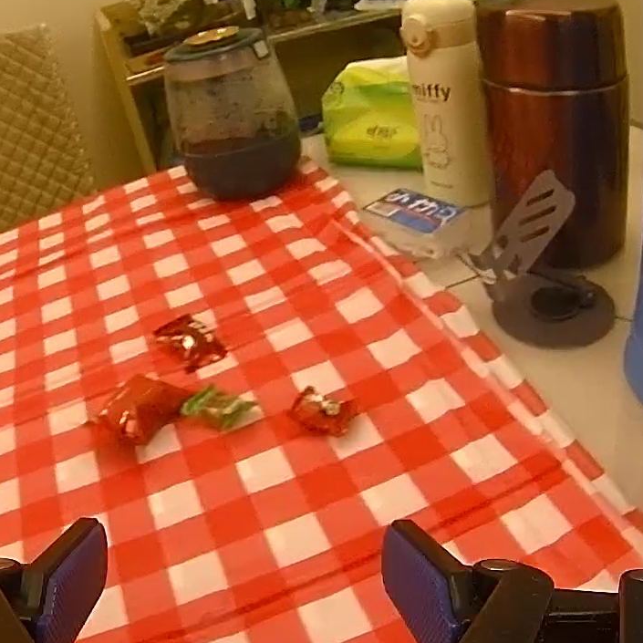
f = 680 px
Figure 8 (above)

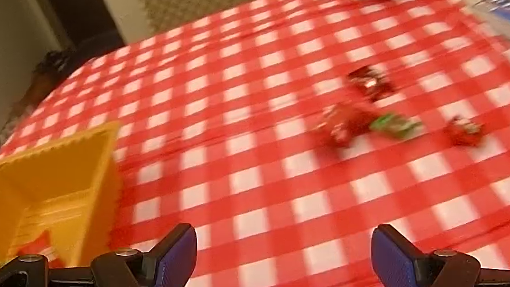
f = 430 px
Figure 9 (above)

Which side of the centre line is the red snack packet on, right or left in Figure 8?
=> Left
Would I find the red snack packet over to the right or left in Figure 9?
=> Right
